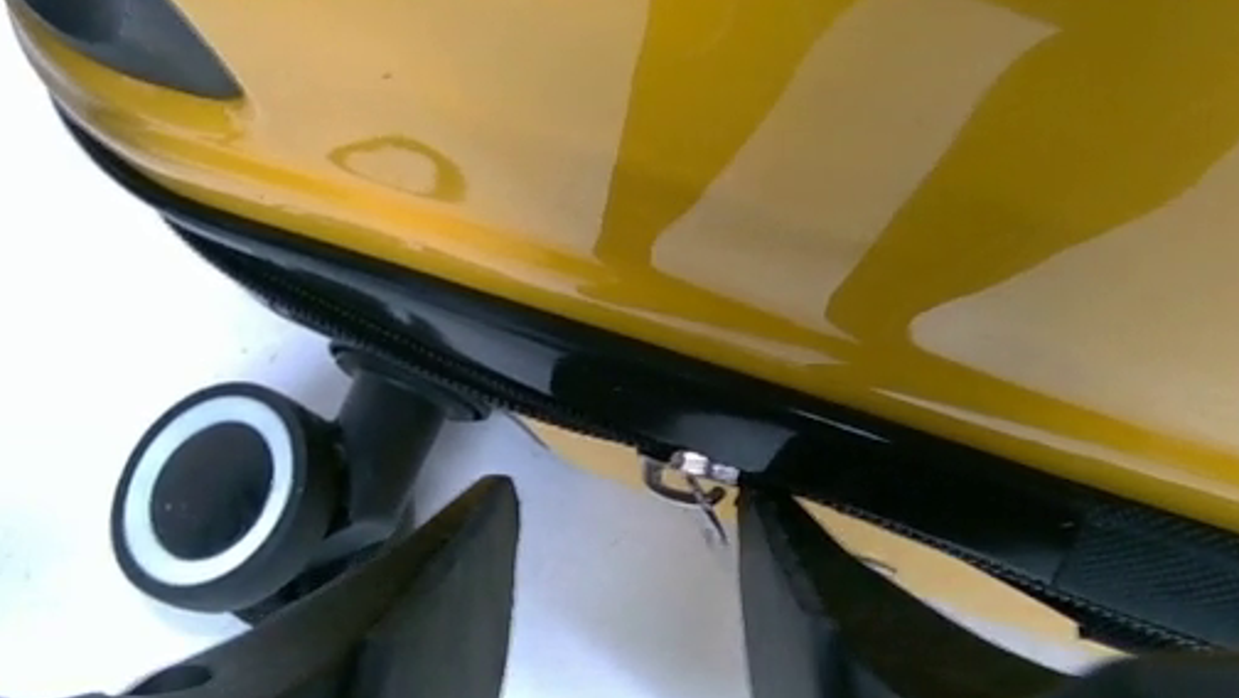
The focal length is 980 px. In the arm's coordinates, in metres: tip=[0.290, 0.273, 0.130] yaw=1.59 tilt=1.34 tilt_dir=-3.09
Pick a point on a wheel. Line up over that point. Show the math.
Wheel: pixel (232, 482)
Going straight down, the gripper lands at: (627, 493)
Gap right in the image ≈ -0.097 m
Gap up in the image ≈ 0.024 m
Image right, in the arm's axes = (cos(yaw), sin(yaw)) = (cos(1.59), sin(1.59)) = (-0.019, 1.000)
Image up, in the arm's axes = (-sin(yaw), cos(yaw)) = (-1.000, -0.019)
Move = gap right × image right + gap up × image up = -0.097 × (-0.019, 1.000) + 0.024 × (-1.000, -0.019) = (-0.022, -0.097) m
New position = tip + move = (0.290, 0.273) + (-0.022, -0.097) = (0.268, 0.176) m
Distance to move = √((-0.022)² + (-0.097)²) = 0.099 m
Lined up already (within 0.02 m)? 0.099 ≥ 0.02, so no
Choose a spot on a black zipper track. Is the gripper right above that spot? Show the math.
Black zipper track: pixel (456, 374)
Going straight down, the gripper lands at: (627, 493)
Gap right in the image ≈ -0.020 m
Gap up in the image ≈ 0.010 m
Image right, in the arm's axes = (cos(yaw), sin(yaw)) = (cos(1.59), sin(1.59)) = (-0.019, 1.000)
Image up, in the arm's axes = (-sin(yaw), cos(yaw)) = (-1.000, -0.019)
Move = gap right × image right + gap up × image up = -0.020 × (-0.019, 1.000) + 0.010 × (-1.000, -0.019) = (-0.010, -0.020) m
New position = tip + move = (0.290, 0.273) + (-0.010, -0.020) = (0.280, 0.253) m
Distance to move = √((-0.010)² + (-0.020)²) = 0.022 m
Lined up (within 0.02 m)? 0.022 ≥ 0.02, so no
